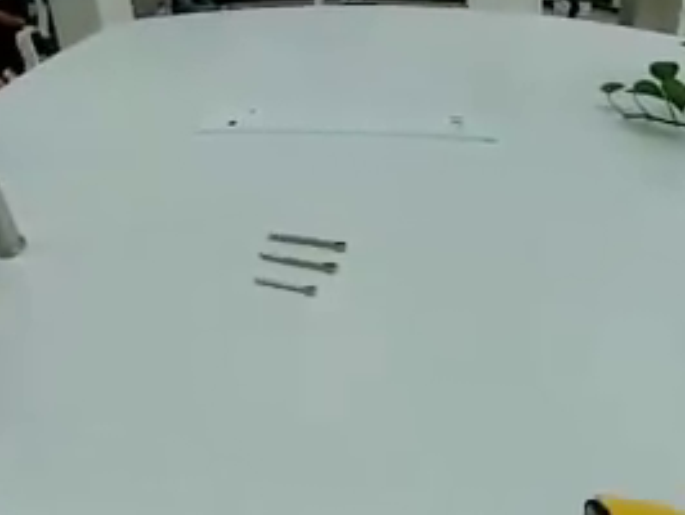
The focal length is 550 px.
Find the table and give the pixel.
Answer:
[171, 382]

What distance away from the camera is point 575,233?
0.36 meters

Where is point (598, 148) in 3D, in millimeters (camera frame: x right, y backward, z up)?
(247, -473, 103)

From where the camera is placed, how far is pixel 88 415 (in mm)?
246

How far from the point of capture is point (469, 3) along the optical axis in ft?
8.32

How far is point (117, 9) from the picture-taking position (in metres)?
3.07

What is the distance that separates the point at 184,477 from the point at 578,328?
0.22 meters

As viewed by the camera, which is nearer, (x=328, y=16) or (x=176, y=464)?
(x=176, y=464)

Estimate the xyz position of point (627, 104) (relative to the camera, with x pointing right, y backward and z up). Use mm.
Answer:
(342, -567, 178)

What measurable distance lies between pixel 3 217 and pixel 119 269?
10.7 centimetres

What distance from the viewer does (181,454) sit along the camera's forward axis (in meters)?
0.23

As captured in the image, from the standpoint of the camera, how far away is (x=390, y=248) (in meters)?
0.35

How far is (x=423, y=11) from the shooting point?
93.8 centimetres

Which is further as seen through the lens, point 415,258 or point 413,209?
point 413,209

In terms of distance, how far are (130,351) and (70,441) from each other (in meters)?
0.07

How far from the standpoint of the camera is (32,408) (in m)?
0.25

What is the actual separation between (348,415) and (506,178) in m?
0.26

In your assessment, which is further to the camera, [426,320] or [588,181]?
[588,181]
